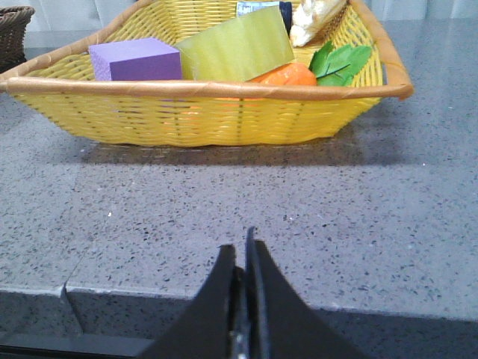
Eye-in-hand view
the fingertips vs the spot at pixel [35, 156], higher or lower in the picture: Lower
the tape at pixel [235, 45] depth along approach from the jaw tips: 217 mm
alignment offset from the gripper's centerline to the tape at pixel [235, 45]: Left: 5 mm and up: 61 mm
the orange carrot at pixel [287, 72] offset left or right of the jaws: Right: 39 mm
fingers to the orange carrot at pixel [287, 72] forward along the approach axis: 224 mm
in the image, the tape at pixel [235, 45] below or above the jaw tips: Above
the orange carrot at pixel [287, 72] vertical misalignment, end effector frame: Up: 39 mm
